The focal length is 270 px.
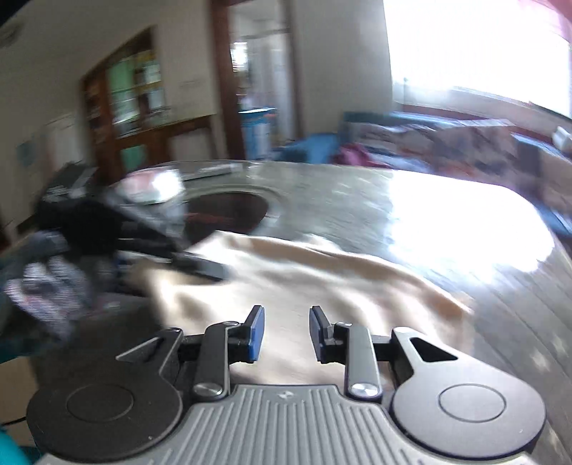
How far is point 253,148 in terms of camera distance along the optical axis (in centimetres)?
314.3

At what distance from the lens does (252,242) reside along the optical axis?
30.7 cm

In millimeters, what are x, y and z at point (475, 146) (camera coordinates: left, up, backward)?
(-1255, 672, -1344)

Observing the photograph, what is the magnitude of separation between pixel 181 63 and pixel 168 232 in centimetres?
286.6

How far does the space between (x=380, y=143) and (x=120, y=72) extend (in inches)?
153.34

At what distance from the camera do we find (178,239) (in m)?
0.206

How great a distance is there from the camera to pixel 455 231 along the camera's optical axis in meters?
0.331

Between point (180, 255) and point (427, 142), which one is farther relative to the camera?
point (427, 142)

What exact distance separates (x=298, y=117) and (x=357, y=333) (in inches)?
89.62

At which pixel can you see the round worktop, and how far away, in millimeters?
(447,222), 355 millimeters

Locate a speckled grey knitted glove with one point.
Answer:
[54, 286]

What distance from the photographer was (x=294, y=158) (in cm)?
137.9

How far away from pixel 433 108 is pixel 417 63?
632 mm

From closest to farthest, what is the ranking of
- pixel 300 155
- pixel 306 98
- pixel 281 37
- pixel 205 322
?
pixel 205 322 → pixel 300 155 → pixel 306 98 → pixel 281 37

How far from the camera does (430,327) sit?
174mm

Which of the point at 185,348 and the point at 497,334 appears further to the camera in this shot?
the point at 497,334

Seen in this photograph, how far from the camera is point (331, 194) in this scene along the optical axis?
0.474 m

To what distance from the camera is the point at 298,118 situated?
2.071 m

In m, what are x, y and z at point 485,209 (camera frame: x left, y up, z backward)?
(-0.363, 0.069, -0.383)
